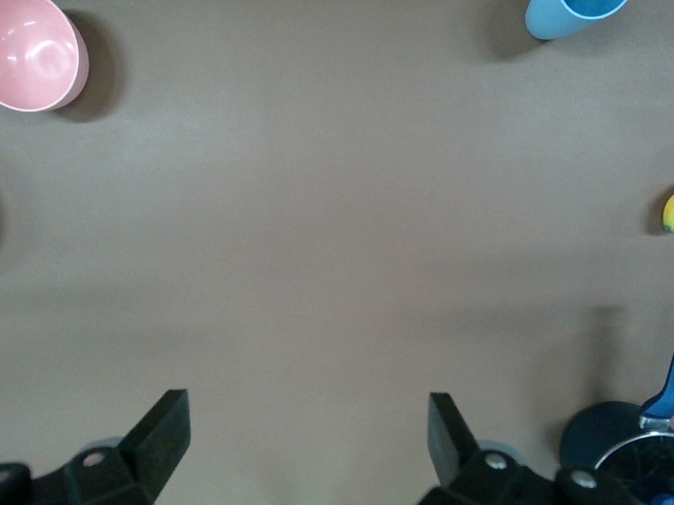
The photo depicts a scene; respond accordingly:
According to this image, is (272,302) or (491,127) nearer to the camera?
(491,127)

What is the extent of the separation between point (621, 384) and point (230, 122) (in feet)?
2.201

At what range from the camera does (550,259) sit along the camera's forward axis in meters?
0.561

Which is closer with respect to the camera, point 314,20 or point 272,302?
point 314,20

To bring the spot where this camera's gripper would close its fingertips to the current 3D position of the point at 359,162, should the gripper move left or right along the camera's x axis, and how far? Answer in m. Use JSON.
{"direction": "right", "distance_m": 0.037}

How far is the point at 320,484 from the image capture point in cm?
63.4

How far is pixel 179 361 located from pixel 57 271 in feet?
0.705

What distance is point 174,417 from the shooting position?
5.34 inches

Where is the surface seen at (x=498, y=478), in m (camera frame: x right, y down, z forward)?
(0.038, 0.054, 0.097)

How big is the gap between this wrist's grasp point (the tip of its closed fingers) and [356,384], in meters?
0.458

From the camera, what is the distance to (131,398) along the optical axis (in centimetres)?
61.3

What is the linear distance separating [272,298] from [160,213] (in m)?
0.193

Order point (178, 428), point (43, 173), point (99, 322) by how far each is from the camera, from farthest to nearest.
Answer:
point (99, 322) > point (43, 173) > point (178, 428)

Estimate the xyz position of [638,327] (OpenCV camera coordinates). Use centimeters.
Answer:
(42.8, 10.5, 57.7)

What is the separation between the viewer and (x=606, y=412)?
57.9 cm

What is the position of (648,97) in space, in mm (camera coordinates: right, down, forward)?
(396, -202, 519)

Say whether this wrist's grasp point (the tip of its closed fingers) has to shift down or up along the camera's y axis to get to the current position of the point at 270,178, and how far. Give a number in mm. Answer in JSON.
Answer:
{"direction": "up", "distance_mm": 161}

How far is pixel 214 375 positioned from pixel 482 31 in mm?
596

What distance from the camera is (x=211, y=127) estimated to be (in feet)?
1.760

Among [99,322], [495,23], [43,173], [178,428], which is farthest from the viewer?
[99,322]

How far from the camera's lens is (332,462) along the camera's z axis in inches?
24.67

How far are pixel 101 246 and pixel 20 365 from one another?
0.764ft

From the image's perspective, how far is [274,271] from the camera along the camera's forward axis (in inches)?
22.44

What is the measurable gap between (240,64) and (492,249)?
41.4cm

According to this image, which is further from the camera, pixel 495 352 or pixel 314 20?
pixel 495 352

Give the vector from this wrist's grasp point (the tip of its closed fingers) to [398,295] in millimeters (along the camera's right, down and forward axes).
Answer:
(93, -2, 409)

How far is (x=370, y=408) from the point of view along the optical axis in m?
0.608
